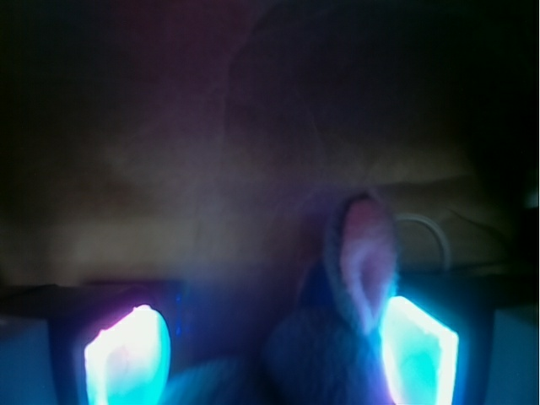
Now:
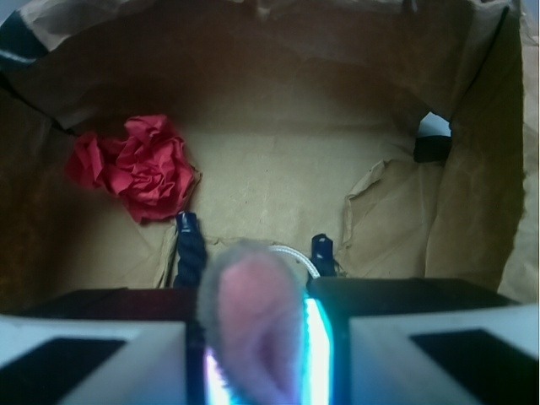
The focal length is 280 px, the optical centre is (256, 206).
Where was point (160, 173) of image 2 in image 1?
out of view
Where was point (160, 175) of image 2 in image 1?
out of view
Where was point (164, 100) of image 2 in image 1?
out of view
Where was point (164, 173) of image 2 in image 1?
out of view
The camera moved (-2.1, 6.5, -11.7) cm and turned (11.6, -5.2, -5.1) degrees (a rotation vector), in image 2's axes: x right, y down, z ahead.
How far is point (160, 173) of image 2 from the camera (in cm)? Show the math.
Match in image 1: out of view, so can't triangulate
Estimated depth ≈ 15.7 cm
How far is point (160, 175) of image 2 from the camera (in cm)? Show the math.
Match in image 1: out of view, so can't triangulate
Estimated depth ≈ 15.7 cm
